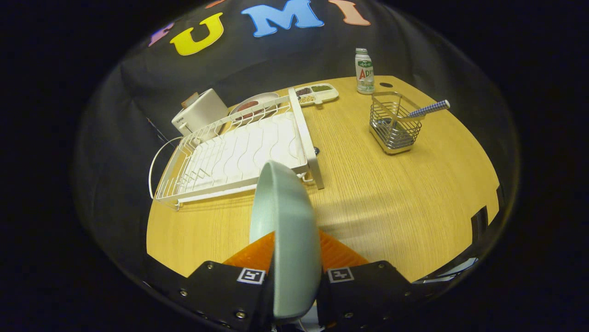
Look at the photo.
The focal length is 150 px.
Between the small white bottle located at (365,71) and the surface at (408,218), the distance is 18.0 inches.
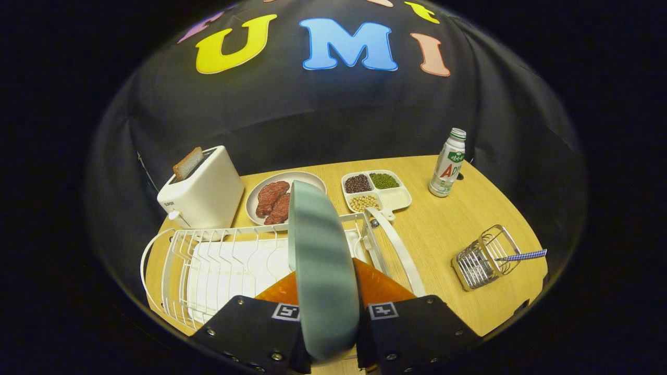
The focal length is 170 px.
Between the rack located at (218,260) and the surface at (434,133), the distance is 36.7 inches.
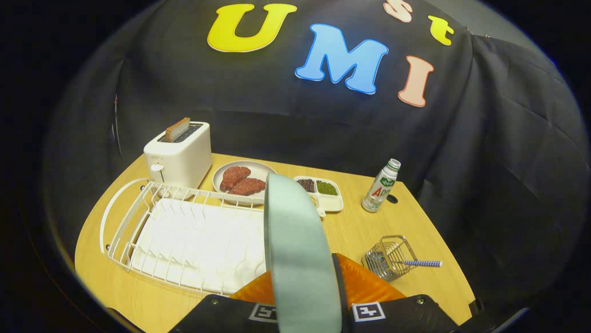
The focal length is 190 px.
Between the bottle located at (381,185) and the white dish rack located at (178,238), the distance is 21.2 inches.
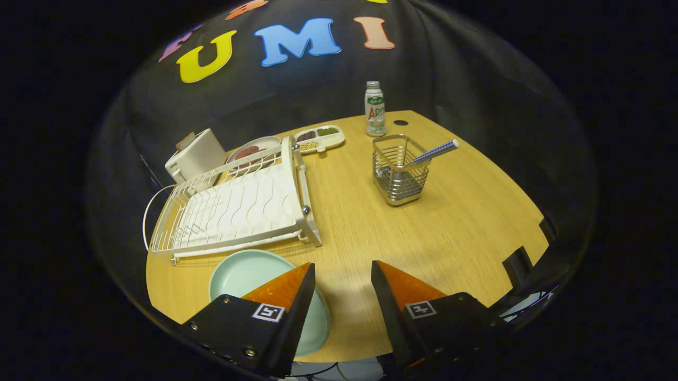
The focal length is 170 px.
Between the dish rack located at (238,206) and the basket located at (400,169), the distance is 13.0 inches.
